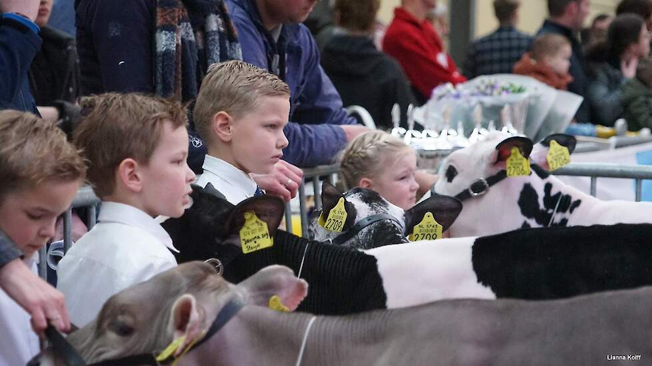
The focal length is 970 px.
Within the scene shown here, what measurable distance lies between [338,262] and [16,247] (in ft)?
2.98

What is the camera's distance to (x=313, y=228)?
332 centimetres

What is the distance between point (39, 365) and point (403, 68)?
6002mm

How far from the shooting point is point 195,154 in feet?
10.5

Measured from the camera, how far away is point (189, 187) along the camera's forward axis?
8.59 feet

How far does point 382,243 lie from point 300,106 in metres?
1.46

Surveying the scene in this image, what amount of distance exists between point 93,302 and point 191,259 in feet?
1.50

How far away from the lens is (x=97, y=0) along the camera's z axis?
3.33 metres

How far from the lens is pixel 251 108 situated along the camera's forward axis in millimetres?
3021

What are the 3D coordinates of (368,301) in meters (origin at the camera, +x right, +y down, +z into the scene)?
(0.11, 0.32, 2.61)

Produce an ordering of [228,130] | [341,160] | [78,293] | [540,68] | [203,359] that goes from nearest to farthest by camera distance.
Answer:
[203,359]
[78,293]
[228,130]
[341,160]
[540,68]

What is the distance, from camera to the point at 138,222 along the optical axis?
2.49m

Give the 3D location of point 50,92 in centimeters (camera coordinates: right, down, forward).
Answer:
(-126, -42, 444)

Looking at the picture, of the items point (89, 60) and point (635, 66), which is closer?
point (89, 60)

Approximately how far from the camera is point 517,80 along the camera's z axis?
623 cm

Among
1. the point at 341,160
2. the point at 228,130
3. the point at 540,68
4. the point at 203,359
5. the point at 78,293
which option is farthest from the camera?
the point at 540,68

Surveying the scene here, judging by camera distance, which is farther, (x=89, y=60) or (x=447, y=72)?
(x=447, y=72)

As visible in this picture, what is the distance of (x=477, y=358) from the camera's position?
1.85 meters

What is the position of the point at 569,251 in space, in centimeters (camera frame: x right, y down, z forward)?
(63, 18, 249)

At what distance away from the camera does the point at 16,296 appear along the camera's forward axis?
2.00 meters

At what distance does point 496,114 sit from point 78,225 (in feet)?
9.94

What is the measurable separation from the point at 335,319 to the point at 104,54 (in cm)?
165

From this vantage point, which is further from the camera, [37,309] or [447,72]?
[447,72]
